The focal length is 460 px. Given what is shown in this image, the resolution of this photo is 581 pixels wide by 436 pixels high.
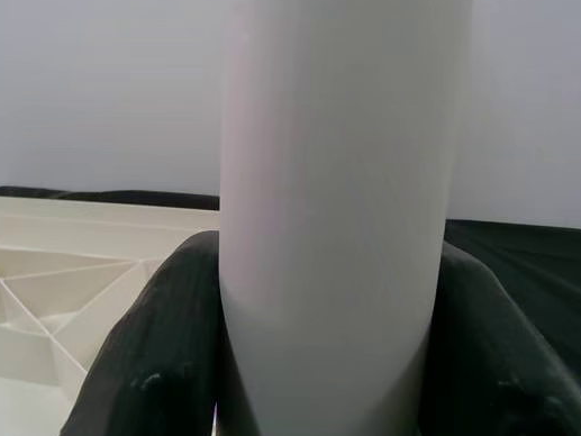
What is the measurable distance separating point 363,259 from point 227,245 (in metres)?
0.020

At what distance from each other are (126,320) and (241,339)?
0.016 meters

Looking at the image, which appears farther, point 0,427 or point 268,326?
point 0,427

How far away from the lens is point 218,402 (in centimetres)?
7.2

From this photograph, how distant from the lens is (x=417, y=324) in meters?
0.067

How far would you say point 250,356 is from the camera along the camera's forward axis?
66mm

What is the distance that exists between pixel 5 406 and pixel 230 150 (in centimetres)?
23.0

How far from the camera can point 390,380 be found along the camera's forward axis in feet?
0.216

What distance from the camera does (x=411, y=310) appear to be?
0.065 m

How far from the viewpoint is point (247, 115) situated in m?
0.062

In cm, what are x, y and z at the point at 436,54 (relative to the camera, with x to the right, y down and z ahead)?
(1.9, -2.1, 6.0)

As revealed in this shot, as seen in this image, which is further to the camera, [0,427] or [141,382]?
[0,427]

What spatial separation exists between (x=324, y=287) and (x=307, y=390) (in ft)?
0.051

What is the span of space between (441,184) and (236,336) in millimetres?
37

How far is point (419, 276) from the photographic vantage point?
6.5cm

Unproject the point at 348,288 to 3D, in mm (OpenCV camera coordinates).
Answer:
(8, 9, 61)

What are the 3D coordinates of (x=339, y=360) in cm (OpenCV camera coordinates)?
(0.7, 1.9, 6.3)

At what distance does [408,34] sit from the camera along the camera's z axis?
0.189 feet

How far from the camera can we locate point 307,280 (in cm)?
6.1

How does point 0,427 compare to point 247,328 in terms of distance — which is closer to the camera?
point 247,328

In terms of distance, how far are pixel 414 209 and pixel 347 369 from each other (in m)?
0.024
